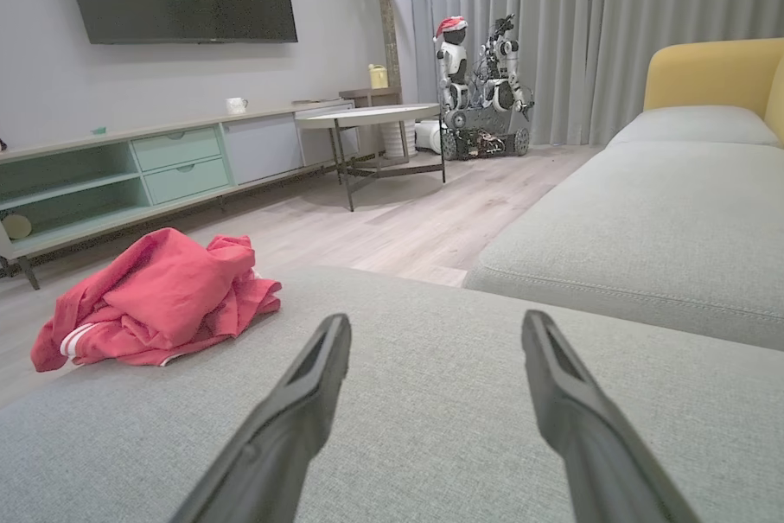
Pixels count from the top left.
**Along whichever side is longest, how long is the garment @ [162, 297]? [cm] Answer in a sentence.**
The physical length of the garment @ [162, 297] comes to roughly 25 cm.

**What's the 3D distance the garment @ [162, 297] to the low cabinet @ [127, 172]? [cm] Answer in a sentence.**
The low cabinet @ [127, 172] lies at a distance from the garment @ [162, 297] of about 196 cm.

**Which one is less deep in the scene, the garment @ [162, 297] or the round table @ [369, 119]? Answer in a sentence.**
Measured from the camera, the closer of the garment @ [162, 297] and the round table @ [369, 119] is the garment.

